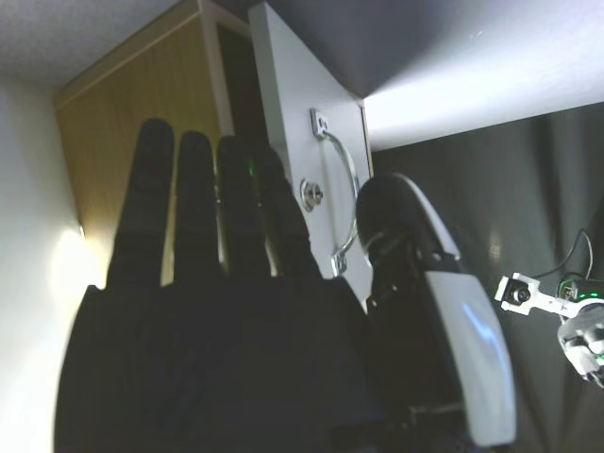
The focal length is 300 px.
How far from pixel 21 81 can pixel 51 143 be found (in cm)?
5.5

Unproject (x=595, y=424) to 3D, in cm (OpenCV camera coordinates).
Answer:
(88.1, 54.5, 84.3)

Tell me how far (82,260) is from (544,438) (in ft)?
4.406

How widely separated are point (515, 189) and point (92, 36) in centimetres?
93.7

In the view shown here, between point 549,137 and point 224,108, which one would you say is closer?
point 224,108

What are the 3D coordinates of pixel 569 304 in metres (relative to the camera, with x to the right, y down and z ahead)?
(0.373, 0.085, 0.404)

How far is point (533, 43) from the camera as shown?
0.316 m

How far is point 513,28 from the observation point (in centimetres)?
27.7

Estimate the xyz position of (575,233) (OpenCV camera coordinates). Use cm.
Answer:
(71.3, -2.7, 75.6)

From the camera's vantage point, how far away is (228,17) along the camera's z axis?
0.193 m

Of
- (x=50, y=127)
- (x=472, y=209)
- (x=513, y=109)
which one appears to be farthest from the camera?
(x=472, y=209)

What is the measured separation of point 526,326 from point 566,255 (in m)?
0.244

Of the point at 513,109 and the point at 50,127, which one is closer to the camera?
the point at 50,127

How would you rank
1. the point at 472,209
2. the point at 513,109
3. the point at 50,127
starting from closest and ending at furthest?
the point at 50,127
the point at 513,109
the point at 472,209

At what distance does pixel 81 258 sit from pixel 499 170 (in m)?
0.935

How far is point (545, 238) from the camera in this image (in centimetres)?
79.1

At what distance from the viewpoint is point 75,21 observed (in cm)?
18.2

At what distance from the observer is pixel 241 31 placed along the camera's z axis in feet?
0.659

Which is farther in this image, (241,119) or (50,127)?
(50,127)

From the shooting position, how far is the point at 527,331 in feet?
2.897

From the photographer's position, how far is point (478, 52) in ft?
1.063

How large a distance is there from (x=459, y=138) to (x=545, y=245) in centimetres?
37.8

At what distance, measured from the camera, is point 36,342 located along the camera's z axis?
0.785 ft
